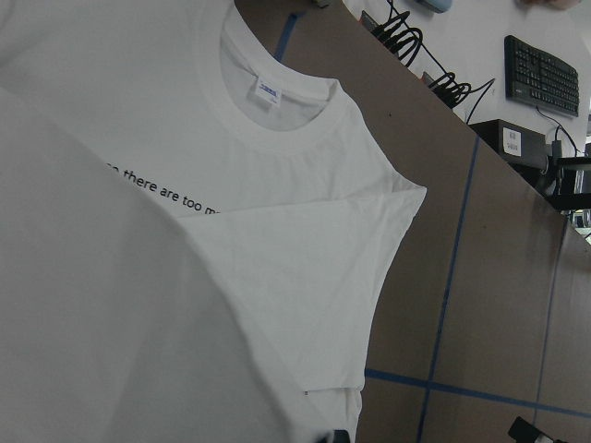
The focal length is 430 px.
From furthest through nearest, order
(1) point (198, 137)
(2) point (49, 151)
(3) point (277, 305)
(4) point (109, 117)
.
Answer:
(3) point (277, 305) → (1) point (198, 137) → (4) point (109, 117) → (2) point (49, 151)

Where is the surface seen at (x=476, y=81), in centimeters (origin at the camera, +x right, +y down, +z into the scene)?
(37.9, -29.9, 89.9)

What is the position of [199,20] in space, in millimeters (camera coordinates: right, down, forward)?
(-87, -183, 385)

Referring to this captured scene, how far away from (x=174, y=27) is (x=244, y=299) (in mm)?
252

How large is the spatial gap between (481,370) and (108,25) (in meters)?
0.711

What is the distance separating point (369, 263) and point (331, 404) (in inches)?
6.52

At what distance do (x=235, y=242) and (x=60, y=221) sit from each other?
0.552 feet

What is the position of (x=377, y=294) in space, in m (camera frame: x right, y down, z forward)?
(0.099, 0.087, 0.525)

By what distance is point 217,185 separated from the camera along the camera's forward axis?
396 millimetres

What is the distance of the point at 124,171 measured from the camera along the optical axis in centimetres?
34.2

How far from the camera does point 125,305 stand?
0.887 feet

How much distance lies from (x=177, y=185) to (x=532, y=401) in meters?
0.832

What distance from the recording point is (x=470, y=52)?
2.905ft

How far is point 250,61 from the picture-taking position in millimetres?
421

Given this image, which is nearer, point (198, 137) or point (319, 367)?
point (198, 137)

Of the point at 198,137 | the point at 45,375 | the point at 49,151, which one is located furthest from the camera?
the point at 198,137

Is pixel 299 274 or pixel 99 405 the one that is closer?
pixel 99 405

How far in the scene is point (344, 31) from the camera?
0.506m

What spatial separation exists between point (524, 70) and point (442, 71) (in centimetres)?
35.3

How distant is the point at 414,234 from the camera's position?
0.593 m

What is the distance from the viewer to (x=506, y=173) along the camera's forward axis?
2.542 ft

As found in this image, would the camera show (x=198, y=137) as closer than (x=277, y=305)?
Yes

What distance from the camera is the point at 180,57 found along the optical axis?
374 mm
